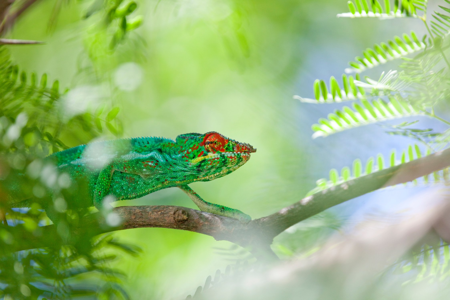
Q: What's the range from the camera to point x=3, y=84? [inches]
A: 12.4 in
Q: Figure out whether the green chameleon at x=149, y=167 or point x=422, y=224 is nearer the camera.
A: point x=422, y=224
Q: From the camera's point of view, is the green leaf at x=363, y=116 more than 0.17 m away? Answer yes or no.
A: yes
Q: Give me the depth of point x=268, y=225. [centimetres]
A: 28.1 cm
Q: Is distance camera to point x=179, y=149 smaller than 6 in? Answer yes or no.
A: no
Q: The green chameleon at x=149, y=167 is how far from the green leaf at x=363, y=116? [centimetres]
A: 15.7 cm
